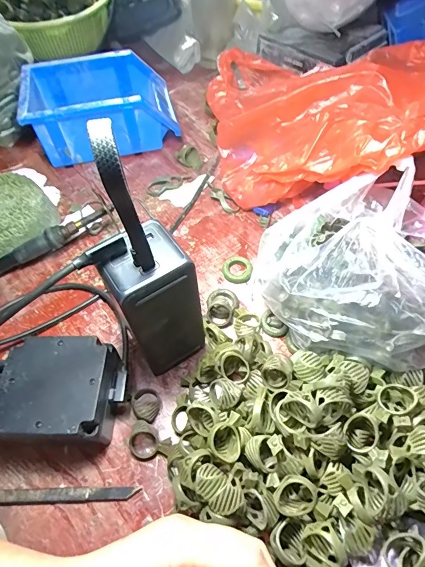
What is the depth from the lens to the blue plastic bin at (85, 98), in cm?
49.5
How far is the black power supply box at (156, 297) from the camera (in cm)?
29.2
